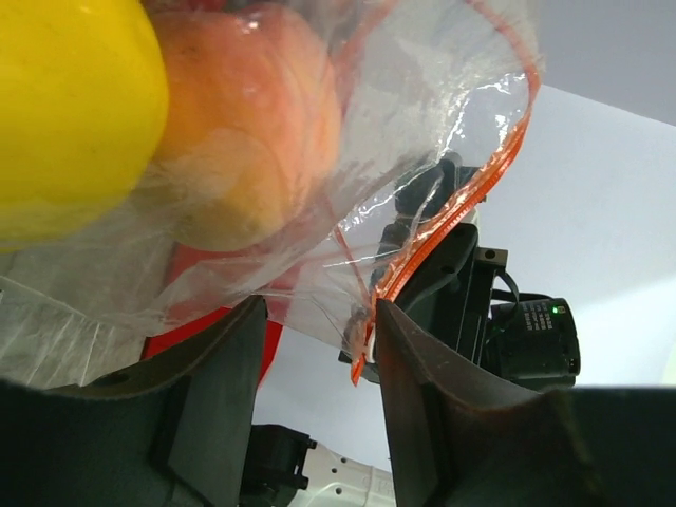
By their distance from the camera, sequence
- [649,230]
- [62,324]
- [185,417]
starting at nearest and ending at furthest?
[185,417] → [62,324] → [649,230]

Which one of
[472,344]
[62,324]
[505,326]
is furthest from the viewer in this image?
[505,326]

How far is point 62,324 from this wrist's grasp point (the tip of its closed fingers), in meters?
0.137

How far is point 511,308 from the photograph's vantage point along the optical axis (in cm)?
29.3

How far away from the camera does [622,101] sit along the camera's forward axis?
78.4 cm

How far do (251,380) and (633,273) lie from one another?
88.0cm

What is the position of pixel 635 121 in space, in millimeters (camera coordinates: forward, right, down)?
(772, 565, -254)

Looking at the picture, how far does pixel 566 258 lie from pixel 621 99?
1.047ft

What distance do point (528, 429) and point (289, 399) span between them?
0.816m

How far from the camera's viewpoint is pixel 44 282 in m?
0.176

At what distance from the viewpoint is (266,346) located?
55.1cm

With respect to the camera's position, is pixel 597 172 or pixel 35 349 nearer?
pixel 35 349

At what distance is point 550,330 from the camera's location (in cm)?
28.0

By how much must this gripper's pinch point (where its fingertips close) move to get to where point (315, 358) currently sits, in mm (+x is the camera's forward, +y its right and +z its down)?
(655, -35, 181)

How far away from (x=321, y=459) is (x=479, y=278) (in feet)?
1.117

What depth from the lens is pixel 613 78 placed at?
2.429 ft

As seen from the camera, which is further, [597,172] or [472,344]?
[597,172]

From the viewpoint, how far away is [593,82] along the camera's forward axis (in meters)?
0.768

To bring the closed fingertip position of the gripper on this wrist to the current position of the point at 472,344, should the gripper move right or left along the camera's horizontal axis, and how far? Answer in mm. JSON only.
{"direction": "right", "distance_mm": 80}

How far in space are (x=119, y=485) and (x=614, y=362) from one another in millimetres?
926

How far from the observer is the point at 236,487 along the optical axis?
10.7 centimetres

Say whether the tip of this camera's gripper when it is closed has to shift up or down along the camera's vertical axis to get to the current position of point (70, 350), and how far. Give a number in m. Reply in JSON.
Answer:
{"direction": "down", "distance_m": 0.031}

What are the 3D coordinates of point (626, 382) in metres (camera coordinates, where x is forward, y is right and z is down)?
(0.777, 0.552, 0.241)

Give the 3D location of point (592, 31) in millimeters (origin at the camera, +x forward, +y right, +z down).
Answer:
(667, 417, -368)

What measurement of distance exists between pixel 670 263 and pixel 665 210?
0.100 metres

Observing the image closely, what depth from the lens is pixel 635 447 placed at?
0.098 ft

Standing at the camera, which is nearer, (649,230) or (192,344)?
(192,344)
